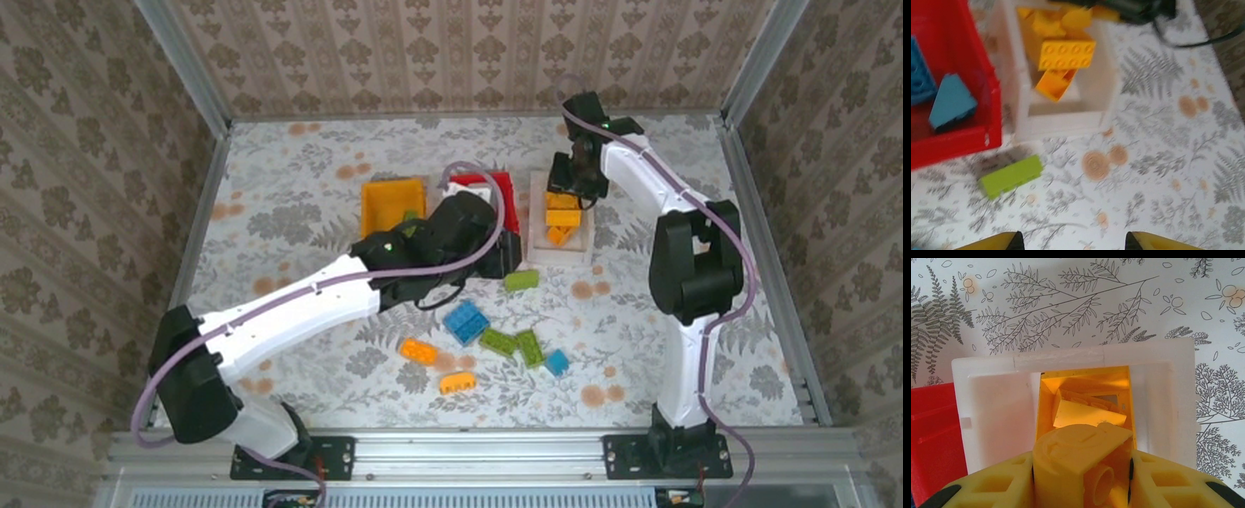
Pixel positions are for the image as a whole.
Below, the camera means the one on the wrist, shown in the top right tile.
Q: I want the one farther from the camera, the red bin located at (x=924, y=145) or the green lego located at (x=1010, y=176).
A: The green lego.
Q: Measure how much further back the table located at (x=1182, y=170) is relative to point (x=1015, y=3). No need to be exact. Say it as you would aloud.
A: Nine centimetres.
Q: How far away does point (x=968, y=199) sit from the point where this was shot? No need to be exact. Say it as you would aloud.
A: Twenty-eight centimetres.
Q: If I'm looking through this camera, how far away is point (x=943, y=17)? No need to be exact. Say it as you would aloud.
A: Thirty centimetres.
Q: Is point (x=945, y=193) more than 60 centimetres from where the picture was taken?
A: No.
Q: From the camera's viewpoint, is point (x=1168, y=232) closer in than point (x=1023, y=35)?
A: No.
